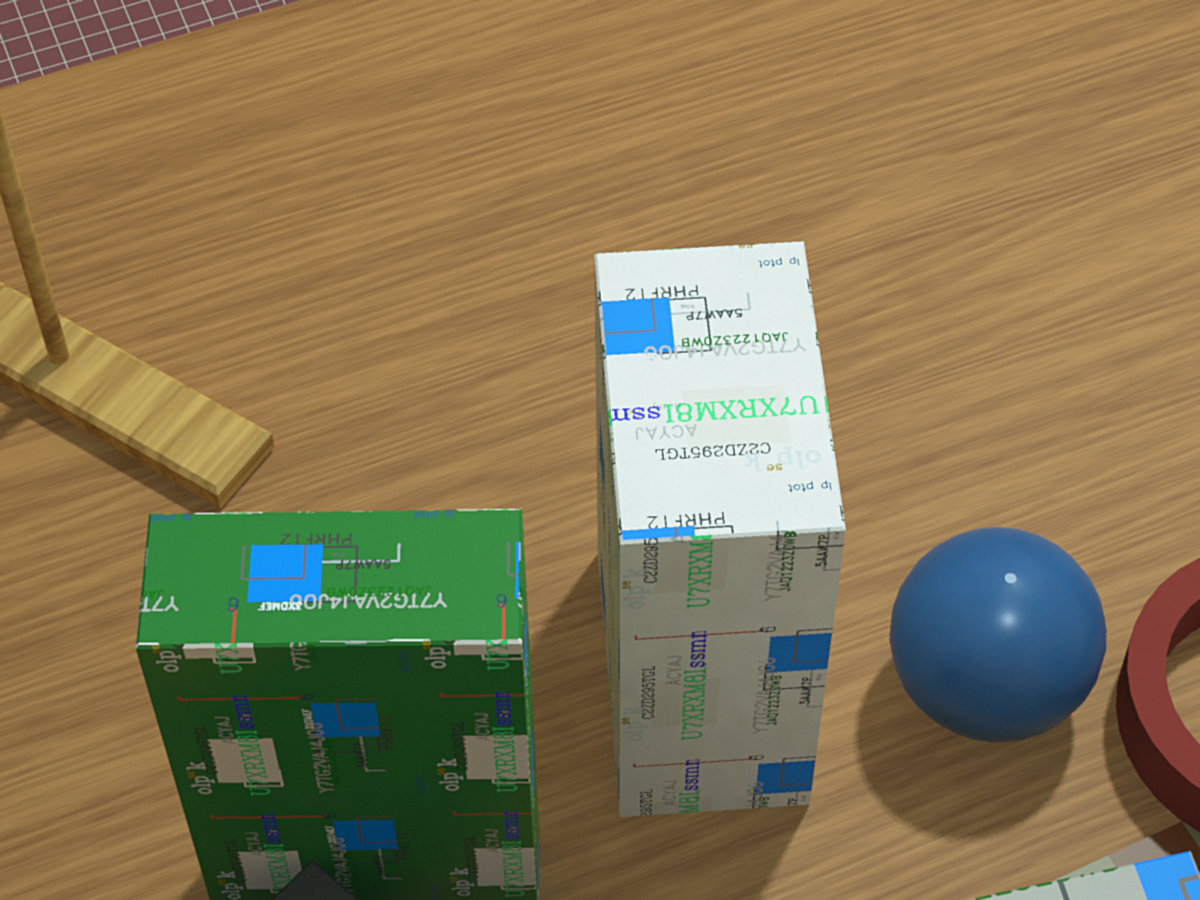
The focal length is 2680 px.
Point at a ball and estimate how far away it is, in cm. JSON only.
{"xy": [998, 634], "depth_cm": 79.9}
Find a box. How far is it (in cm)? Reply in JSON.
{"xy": [714, 525], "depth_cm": 70.5}
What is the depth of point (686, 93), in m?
1.00
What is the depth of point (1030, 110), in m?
1.00
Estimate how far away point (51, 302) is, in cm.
89.4
